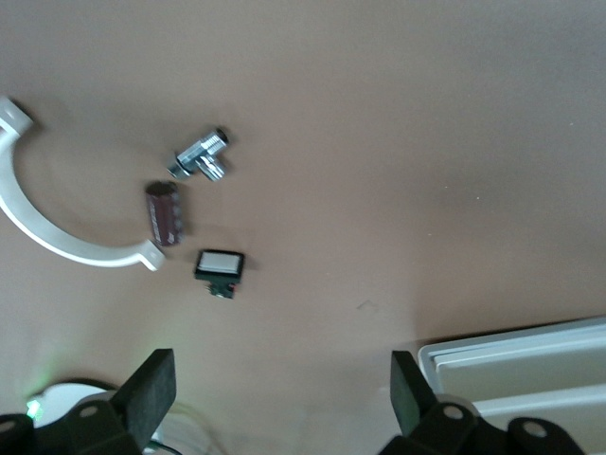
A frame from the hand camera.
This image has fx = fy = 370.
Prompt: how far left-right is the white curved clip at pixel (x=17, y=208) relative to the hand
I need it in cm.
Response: left by 27.8

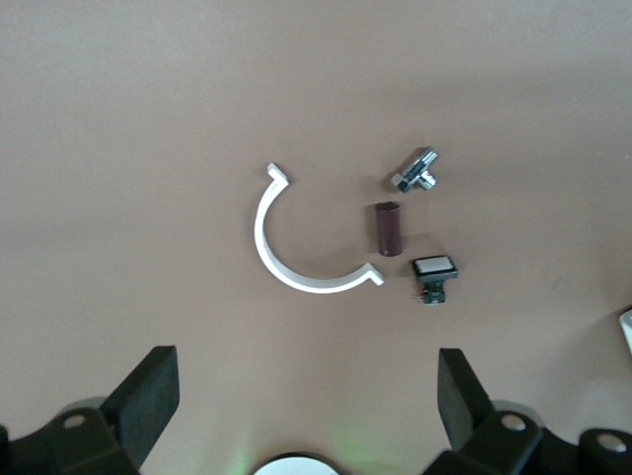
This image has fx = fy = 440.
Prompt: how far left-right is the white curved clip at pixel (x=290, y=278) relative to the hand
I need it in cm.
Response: left by 4.6

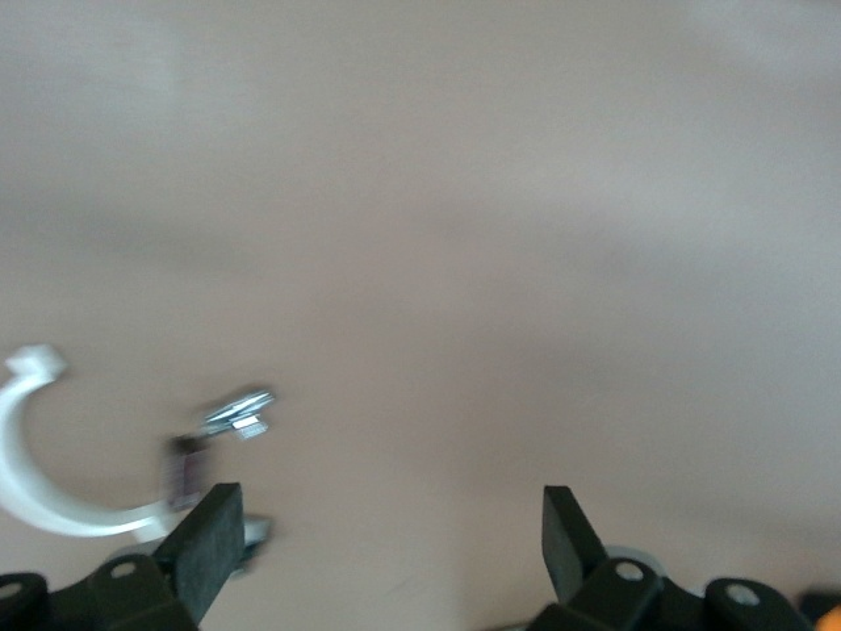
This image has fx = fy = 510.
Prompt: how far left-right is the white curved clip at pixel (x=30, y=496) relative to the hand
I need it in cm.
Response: left by 33.7

